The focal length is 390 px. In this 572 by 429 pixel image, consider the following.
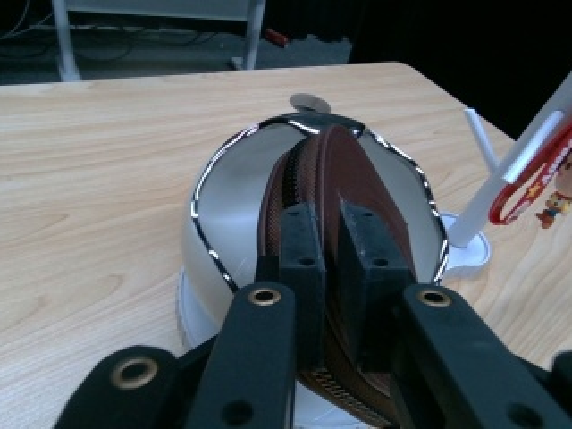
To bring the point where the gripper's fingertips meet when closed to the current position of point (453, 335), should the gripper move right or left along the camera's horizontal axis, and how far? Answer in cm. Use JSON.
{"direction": "right", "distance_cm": 1.7}

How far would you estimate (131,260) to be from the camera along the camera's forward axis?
0.252 m

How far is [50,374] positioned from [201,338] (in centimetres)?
7.6

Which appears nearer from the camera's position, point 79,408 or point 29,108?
point 79,408

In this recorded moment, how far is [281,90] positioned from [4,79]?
158.3 cm

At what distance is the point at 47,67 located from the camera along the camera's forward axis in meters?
1.655

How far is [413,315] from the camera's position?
2.65 inches

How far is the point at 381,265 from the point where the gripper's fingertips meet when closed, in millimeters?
34

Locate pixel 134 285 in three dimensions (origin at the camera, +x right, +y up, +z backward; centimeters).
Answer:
(-9.4, -4.4, -24.0)

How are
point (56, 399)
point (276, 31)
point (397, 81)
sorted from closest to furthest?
point (56, 399), point (397, 81), point (276, 31)

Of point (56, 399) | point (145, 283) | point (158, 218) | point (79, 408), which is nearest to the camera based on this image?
point (79, 408)

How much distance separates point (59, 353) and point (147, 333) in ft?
0.144

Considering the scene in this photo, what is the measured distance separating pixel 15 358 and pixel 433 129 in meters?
0.465

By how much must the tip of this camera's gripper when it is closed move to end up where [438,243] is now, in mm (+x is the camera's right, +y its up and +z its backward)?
(68, -8, -85)

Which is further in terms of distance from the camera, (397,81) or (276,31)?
(276,31)

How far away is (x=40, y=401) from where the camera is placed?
18.6 cm

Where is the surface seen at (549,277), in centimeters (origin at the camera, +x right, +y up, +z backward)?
(22.9, -5.5, -33.3)

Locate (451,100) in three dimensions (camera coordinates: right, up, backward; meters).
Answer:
(0.239, 0.164, -0.556)

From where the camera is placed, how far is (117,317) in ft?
0.733

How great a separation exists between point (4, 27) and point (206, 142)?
195.4 cm

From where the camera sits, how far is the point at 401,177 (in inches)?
8.71

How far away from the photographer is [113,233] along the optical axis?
0.864ft

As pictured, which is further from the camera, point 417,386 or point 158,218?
point 158,218

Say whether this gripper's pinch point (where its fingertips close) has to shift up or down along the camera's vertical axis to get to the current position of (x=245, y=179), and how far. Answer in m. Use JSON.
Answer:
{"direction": "up", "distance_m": 0.025}

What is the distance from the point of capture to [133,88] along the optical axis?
0.390m

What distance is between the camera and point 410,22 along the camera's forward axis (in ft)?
3.840

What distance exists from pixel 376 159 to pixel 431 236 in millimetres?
54
